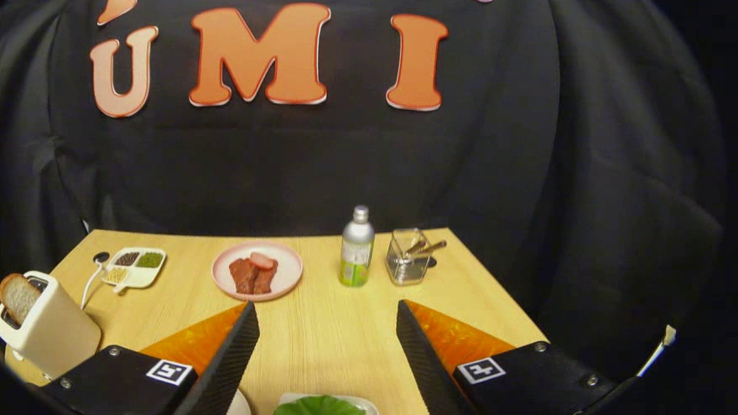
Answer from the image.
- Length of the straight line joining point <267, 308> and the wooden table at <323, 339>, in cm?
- 13.5 centimeters
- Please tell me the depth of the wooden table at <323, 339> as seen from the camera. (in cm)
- 42.2 centimeters
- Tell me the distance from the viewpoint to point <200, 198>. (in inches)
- 28.5 inches
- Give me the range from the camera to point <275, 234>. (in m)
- 0.810 meters
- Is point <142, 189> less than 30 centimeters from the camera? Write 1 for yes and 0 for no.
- 0
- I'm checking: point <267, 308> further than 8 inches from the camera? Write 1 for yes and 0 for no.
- 1
